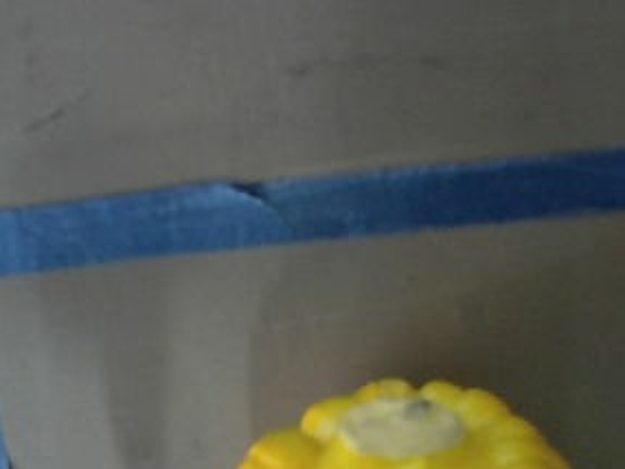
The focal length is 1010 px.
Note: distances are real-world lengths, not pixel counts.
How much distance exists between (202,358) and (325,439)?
0.094 feet

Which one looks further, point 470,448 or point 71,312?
point 71,312

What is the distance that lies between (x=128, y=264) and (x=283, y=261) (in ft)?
0.08

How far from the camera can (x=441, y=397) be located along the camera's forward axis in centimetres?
14.4

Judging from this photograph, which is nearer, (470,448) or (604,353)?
(470,448)

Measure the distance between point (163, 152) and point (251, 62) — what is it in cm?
1.8

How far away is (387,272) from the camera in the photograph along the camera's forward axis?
0.15 meters

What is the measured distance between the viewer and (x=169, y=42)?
0.459 ft

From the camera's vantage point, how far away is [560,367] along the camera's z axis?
15.9 cm

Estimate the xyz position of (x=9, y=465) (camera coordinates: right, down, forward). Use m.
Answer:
(-0.050, 0.038, 0.165)

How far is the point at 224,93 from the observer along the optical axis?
0.14 metres

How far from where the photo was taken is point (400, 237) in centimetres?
15.1

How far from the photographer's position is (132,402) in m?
0.16

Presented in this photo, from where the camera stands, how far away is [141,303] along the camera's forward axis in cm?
15.4

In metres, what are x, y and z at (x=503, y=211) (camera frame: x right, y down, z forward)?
(0.028, -0.003, 0.149)

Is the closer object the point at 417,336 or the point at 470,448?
the point at 470,448

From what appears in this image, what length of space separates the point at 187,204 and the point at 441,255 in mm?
38

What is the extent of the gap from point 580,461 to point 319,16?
84 mm

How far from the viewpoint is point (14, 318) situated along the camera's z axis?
0.15 meters

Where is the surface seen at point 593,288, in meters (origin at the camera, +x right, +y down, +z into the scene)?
(0.043, 0.008, 0.154)

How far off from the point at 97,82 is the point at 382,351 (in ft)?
0.19
